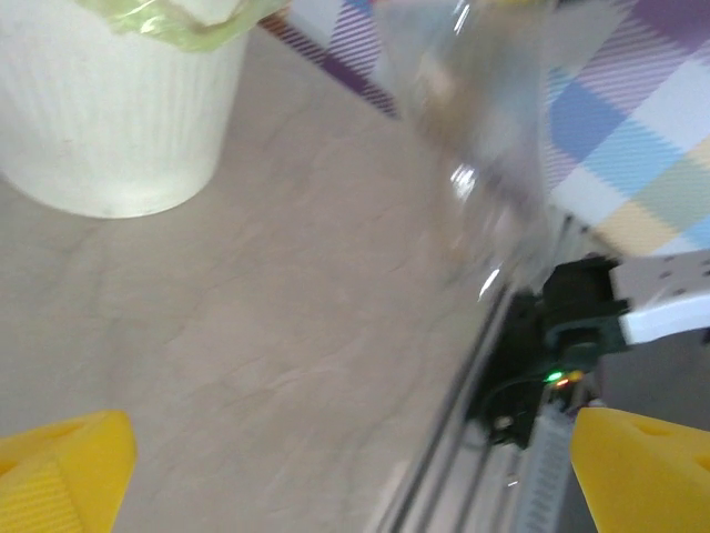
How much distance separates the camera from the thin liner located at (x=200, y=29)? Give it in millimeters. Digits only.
291
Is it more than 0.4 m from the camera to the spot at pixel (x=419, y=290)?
yes
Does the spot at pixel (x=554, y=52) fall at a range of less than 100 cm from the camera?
yes
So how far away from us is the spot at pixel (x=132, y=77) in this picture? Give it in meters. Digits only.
0.295
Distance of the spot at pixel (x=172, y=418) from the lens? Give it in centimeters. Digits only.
34.4
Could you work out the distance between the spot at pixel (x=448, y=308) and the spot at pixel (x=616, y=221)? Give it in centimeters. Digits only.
35.8
